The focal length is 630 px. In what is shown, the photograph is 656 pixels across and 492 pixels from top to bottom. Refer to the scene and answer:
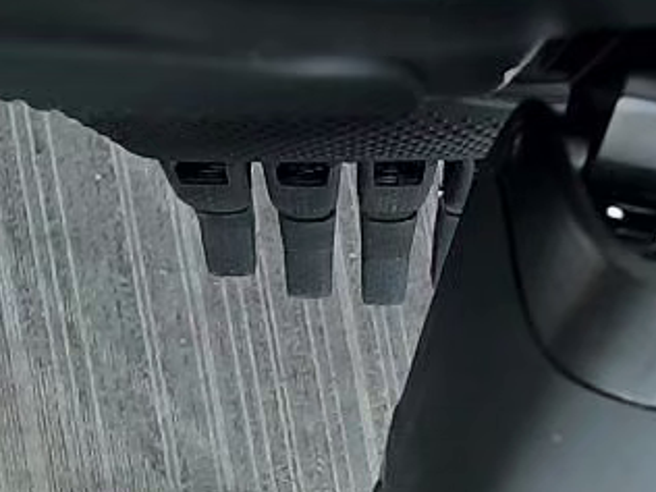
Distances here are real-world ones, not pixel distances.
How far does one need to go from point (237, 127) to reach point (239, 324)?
0.53m

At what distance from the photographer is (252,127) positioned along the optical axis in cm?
8.6

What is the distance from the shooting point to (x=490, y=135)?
8.3cm

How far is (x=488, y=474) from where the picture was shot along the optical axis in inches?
2.56

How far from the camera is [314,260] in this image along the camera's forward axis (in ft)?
0.56

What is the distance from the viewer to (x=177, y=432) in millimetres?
577

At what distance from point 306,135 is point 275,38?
0.101 ft

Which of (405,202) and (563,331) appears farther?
(405,202)

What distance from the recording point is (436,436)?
0.07 m

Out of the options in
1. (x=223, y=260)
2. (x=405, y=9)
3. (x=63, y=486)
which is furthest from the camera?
(x=63, y=486)

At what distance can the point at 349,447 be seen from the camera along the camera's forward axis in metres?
0.61

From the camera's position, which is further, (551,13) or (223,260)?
(223,260)

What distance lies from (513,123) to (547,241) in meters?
0.01

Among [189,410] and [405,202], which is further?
[189,410]

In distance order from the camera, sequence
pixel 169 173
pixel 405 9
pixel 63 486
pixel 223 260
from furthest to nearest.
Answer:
pixel 63 486 → pixel 223 260 → pixel 169 173 → pixel 405 9

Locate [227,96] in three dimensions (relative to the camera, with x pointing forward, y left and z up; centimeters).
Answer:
(6.7, 1.0, 1.5)

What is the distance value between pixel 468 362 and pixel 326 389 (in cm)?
56.3

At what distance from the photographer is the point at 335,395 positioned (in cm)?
61.4

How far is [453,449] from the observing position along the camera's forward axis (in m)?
0.07

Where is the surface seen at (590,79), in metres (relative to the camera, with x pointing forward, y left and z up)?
(0.058, -0.024, 0.015)

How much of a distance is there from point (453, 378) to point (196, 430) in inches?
21.81

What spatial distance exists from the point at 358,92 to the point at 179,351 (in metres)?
0.55

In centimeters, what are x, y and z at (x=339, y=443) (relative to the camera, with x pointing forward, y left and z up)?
(61.0, -1.1, -19.5)
